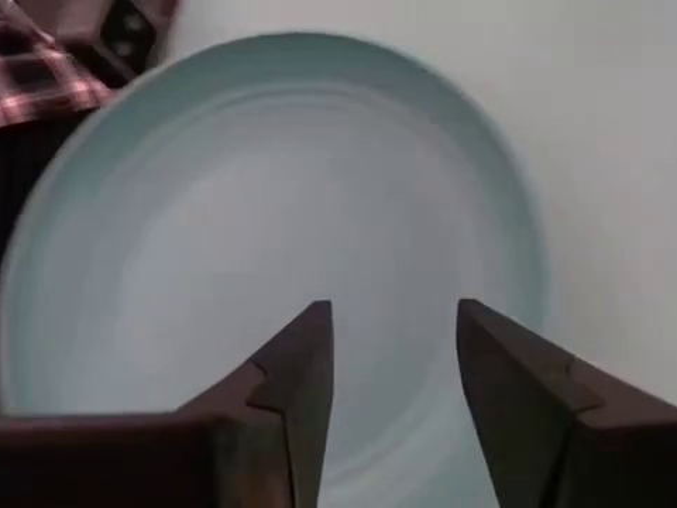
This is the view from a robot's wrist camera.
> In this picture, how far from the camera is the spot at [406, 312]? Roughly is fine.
That's 22cm.
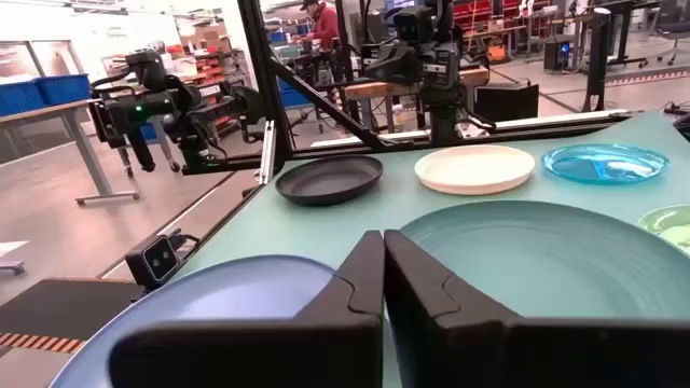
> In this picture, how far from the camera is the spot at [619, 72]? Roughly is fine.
That's 397cm.
